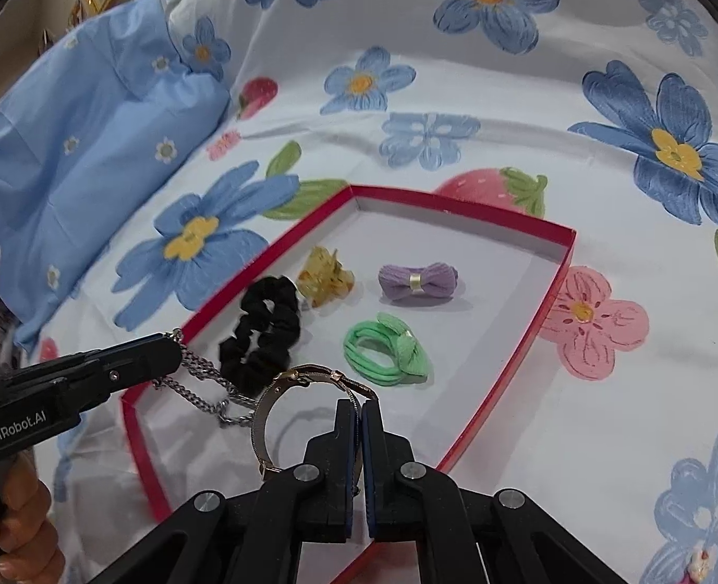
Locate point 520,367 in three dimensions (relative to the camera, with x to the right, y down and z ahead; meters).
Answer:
(0.086, 0.038, 0.153)

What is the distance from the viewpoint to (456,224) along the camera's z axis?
0.240 m

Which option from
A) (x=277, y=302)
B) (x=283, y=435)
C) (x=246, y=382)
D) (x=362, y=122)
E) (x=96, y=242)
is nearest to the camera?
(x=283, y=435)

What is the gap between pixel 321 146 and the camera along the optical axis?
1.267ft

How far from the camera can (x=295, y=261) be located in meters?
0.275

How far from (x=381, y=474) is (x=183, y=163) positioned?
64.1 cm

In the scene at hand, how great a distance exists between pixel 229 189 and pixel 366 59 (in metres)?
0.278

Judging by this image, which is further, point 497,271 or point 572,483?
point 497,271

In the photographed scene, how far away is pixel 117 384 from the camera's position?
113 millimetres

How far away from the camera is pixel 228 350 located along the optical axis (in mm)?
204

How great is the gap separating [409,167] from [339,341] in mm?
215

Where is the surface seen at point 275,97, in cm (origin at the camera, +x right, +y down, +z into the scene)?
(-14.7, -35.7, 49.3)

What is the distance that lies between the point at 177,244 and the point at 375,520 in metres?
0.402

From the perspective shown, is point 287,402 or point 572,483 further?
point 287,402

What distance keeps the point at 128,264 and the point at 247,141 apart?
0.882 feet

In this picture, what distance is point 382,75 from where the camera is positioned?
380 millimetres

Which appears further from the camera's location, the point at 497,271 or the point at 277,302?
the point at 277,302

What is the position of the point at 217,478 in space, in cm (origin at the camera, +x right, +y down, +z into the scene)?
(-8.7, 11.1, 15.7)

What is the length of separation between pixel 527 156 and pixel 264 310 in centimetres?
27.4

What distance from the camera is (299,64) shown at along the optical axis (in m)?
0.442

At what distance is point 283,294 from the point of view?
0.737 feet

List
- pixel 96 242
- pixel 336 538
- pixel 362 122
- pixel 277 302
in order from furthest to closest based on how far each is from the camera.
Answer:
pixel 96 242 → pixel 362 122 → pixel 277 302 → pixel 336 538

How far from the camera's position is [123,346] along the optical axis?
0.127 m
